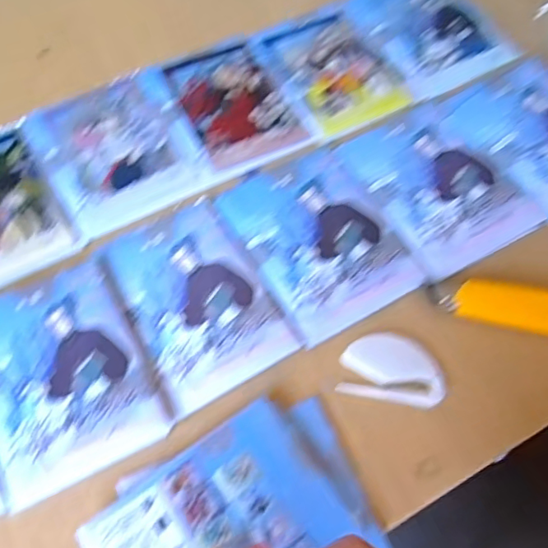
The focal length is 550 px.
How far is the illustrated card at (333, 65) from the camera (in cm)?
49.7
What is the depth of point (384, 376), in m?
0.386
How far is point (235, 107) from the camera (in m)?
0.478
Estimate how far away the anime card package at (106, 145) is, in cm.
46.2
